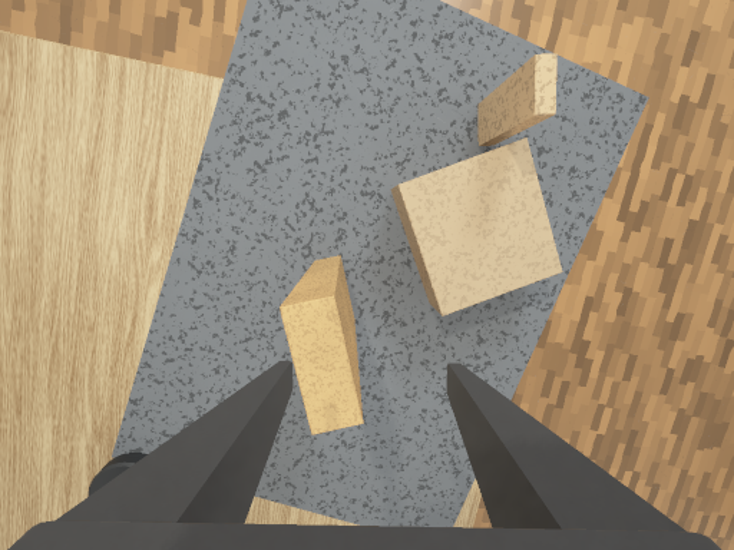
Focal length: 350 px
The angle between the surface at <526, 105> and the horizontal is 90 deg.
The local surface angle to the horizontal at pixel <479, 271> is 0 deg.
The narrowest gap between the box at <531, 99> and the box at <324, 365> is 19.3 cm.
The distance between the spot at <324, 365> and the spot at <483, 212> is 22.9 cm.
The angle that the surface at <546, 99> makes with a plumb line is 90 deg.
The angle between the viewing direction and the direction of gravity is 10 deg.
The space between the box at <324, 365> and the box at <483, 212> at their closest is 7.7 cm.
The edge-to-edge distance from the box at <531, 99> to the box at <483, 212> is 0.6 cm.
